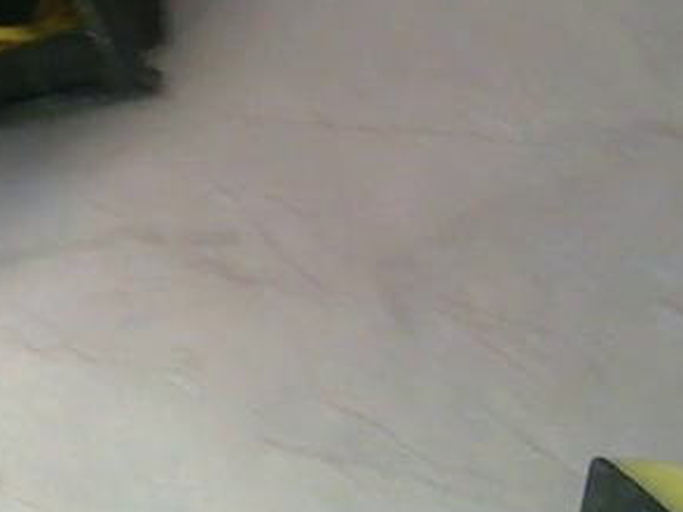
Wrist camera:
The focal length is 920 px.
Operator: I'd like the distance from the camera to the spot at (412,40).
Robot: I'd estimate 28.3 centimeters.
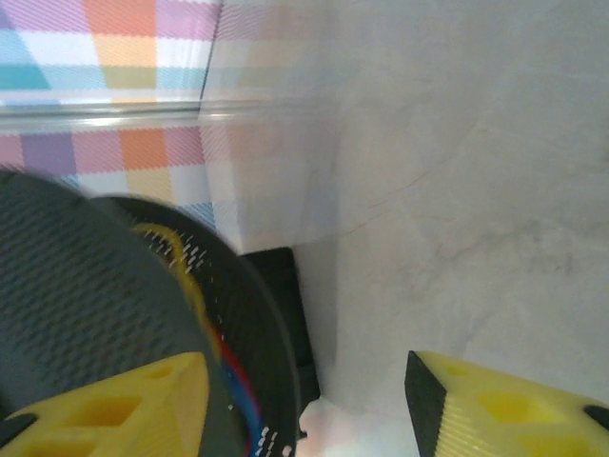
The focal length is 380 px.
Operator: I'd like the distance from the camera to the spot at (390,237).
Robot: I'd estimate 20.9 centimeters.
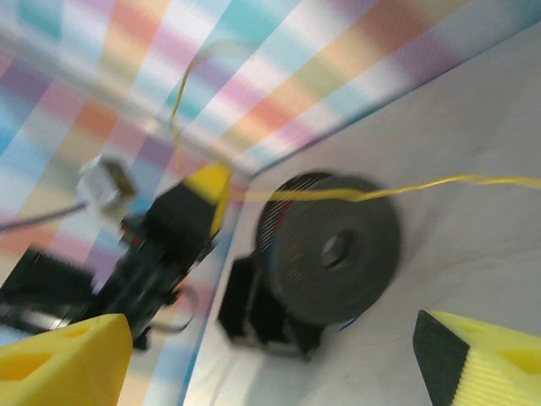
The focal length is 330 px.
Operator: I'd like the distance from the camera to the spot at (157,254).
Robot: I'd estimate 26.4 centimeters.
